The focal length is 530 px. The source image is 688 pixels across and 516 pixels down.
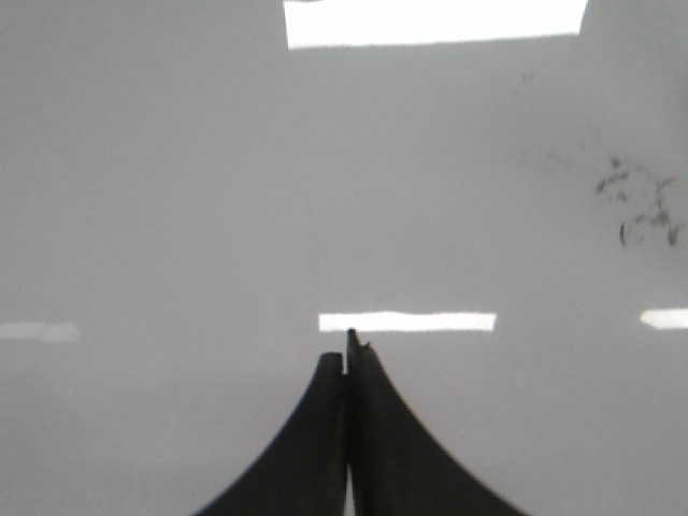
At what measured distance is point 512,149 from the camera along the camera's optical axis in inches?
14.15

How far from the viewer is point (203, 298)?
35.2 centimetres

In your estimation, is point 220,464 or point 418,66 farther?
point 418,66

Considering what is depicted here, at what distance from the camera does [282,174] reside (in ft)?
1.190

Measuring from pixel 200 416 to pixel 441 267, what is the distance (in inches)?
7.20

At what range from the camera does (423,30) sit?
37.2 centimetres

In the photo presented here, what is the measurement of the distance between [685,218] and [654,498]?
0.176m

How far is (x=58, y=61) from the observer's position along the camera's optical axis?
0.379m

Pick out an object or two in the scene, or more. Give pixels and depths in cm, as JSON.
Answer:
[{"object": "board", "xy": [162, 194], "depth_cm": 36.3}]

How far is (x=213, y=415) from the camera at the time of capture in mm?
340

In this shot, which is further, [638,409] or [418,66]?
[418,66]

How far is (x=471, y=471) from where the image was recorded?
1.083ft

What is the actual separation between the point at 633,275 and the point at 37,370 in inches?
15.40

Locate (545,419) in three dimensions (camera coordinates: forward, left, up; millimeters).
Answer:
(333, -128, -108)

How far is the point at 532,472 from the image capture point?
32.8 centimetres

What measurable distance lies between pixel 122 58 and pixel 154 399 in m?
0.236

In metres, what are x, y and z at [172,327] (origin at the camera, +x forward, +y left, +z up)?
(0.350, 0.111, -0.054)
